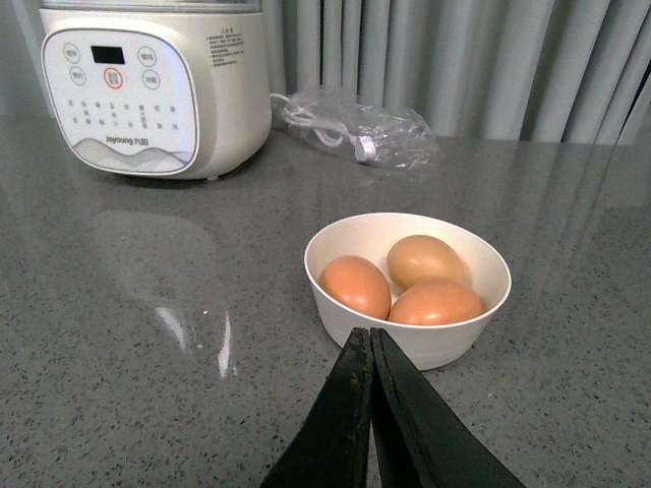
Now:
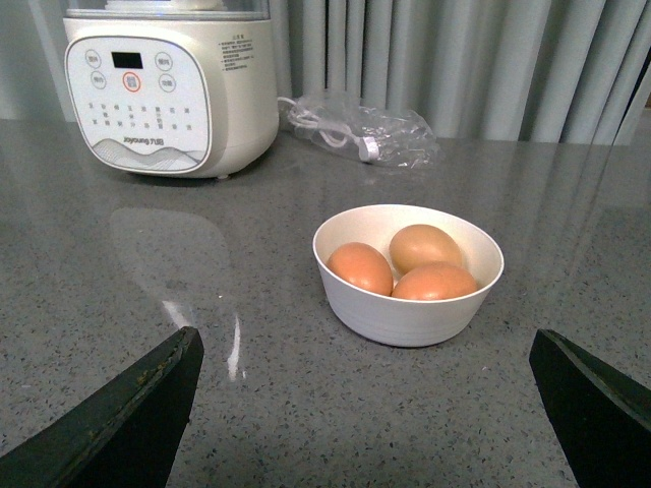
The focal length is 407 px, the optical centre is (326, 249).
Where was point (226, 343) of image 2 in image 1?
[210, 366]
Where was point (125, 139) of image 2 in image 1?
[108, 139]
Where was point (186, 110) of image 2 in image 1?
[172, 108]
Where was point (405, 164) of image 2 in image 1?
[403, 165]
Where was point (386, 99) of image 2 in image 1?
[383, 96]
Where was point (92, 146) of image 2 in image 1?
[72, 146]
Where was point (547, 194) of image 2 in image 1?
[551, 198]
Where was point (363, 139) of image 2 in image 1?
[359, 139]
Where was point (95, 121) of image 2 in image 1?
[75, 119]
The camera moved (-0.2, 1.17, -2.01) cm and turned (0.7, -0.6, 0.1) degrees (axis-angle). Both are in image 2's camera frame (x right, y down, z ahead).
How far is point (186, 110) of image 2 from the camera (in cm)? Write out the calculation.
In image 1: (172, 108)
Lens distortion: small
With the camera's turn undone = (172, 108) rotated by (-0.7, 0.6, -0.1) degrees = (177, 114)
Shift in x = 177 - 186 = -9 px, too small to triangulate
Estimated depth ≈ 39.7 cm
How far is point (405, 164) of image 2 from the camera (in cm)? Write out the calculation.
In image 1: (403, 165)
Lens distortion: small
With the camera's turn undone = (403, 165) rotated by (-0.7, 0.6, -0.1) degrees = (407, 170)
Shift in y = 170 - 164 = 6 px, too small to triangulate
Estimated depth ≈ 52.5 cm
